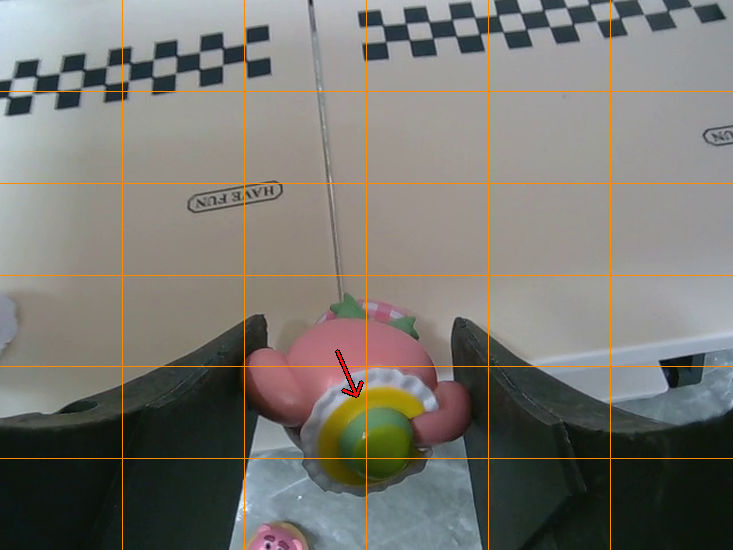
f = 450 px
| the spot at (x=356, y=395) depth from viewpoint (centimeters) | 10.0 |
